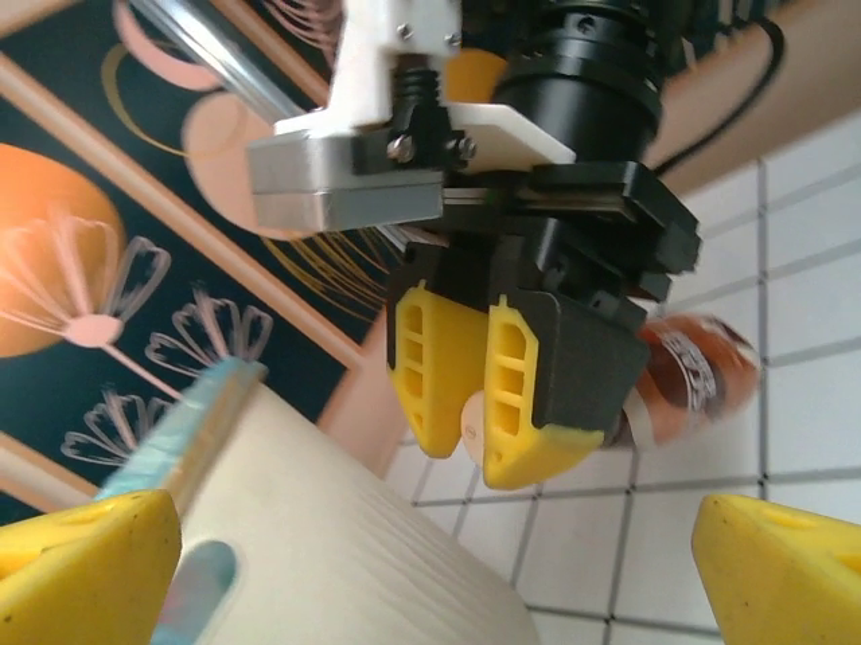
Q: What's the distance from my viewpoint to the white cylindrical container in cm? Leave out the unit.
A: 29.8
